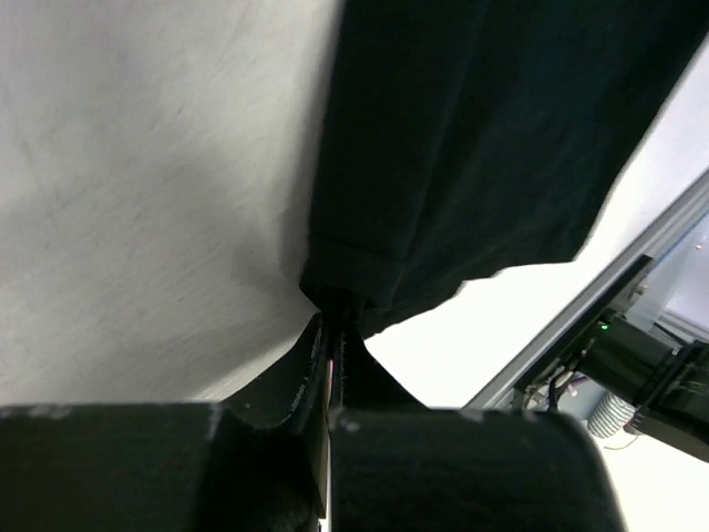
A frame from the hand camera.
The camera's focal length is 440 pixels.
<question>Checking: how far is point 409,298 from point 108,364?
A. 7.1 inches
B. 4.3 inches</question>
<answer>B. 4.3 inches</answer>
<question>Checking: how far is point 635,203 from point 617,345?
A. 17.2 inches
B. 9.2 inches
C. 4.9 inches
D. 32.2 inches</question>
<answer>C. 4.9 inches</answer>
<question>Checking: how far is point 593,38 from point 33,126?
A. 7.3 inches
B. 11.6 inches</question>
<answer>A. 7.3 inches</answer>
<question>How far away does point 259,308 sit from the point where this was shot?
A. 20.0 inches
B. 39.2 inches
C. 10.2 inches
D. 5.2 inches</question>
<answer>D. 5.2 inches</answer>
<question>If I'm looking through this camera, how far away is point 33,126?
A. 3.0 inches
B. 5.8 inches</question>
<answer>A. 3.0 inches</answer>
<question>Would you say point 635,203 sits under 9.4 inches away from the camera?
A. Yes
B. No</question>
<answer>B. No</answer>
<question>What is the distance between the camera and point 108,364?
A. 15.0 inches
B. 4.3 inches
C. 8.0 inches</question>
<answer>B. 4.3 inches</answer>
